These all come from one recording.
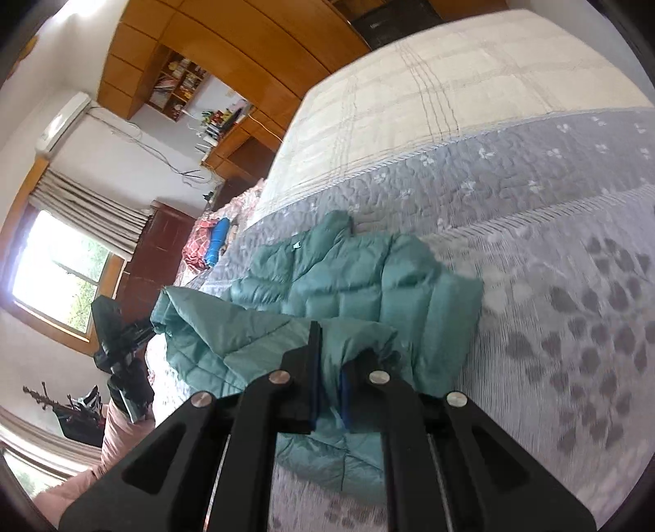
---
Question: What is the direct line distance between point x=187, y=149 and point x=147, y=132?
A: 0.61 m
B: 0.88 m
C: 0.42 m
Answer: A

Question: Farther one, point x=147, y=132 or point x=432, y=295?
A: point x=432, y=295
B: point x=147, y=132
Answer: B

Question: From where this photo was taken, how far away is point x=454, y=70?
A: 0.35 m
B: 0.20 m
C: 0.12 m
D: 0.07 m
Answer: A

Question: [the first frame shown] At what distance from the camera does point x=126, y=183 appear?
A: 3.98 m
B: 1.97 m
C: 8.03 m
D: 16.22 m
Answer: B

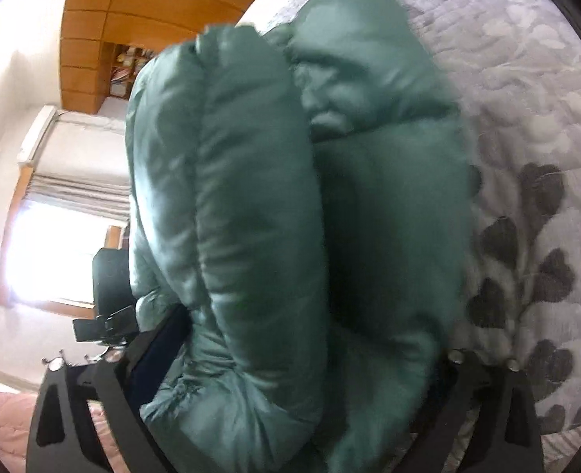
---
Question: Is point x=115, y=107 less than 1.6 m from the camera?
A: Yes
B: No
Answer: B

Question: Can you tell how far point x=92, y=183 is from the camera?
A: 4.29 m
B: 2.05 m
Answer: B

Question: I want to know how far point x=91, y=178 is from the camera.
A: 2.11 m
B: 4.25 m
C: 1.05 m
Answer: A

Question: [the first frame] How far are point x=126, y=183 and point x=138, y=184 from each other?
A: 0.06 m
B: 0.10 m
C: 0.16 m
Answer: C

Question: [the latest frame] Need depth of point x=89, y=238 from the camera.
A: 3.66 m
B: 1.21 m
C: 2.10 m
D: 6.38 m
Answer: C

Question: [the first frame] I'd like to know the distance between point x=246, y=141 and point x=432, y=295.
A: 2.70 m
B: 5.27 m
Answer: A

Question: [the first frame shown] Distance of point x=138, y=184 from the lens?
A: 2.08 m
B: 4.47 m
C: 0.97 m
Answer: A

